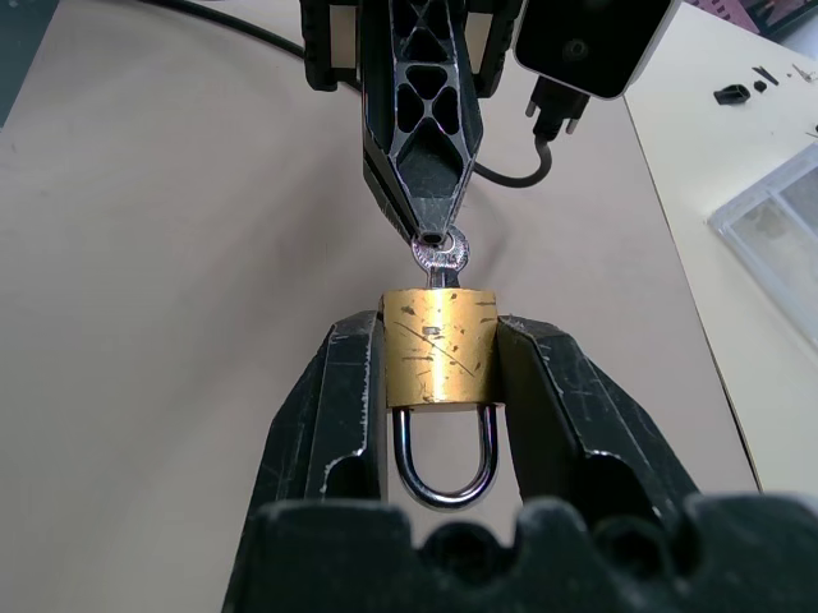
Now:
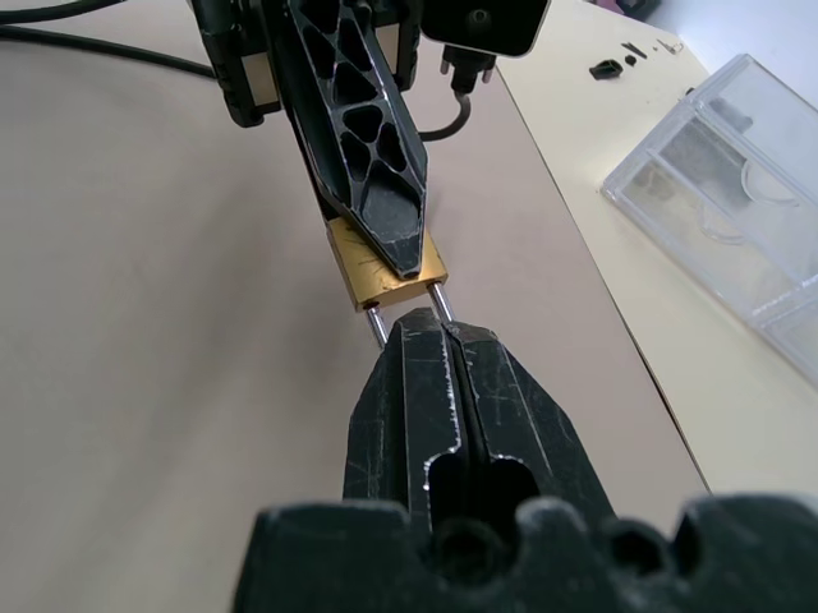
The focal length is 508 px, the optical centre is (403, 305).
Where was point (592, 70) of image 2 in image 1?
[717, 94]
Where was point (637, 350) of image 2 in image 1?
[721, 384]
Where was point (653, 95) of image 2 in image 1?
[779, 125]
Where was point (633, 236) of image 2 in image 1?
[734, 270]
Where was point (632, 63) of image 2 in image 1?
[761, 89]
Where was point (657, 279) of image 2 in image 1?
[753, 316]
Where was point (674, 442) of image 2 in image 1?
[745, 479]
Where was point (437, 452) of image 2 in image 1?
on the gripper
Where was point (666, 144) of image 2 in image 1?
[789, 185]
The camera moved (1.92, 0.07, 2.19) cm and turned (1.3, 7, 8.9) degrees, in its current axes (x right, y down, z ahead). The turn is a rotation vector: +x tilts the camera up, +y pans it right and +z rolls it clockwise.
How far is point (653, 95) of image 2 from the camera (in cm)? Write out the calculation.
Match in image 1: (779, 125)
Lens distortion: small
With the camera's turn undone = (779, 125) rotated by (-1.3, -7, -8.9) degrees = (660, 104)
Parallax in y = 104 - 95 = 9 px, too small to triangulate
Estimated depth: about 50.9 cm
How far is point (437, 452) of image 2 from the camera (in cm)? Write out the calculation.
Match in image 1: it moves with the camera, so can't triangulate
Estimated depth: about 6.2 cm
